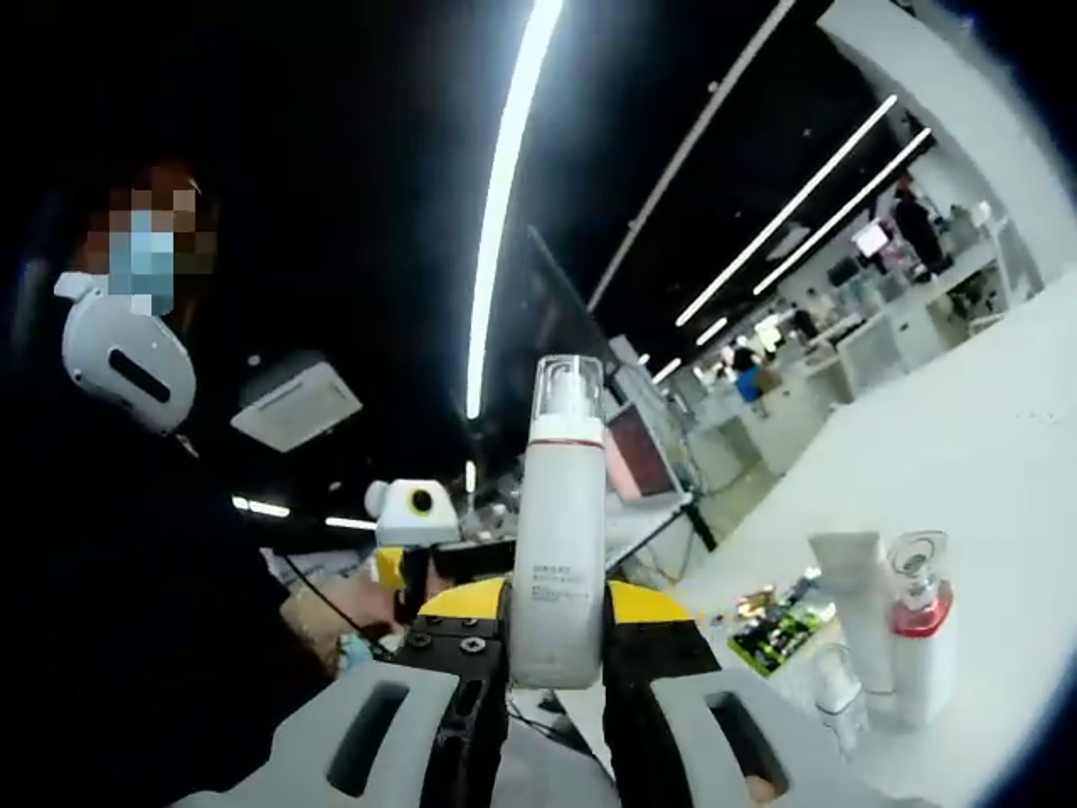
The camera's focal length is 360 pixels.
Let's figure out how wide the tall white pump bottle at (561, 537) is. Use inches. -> roughly 1.1 inches
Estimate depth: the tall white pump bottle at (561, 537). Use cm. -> roughly 10.1 centimetres
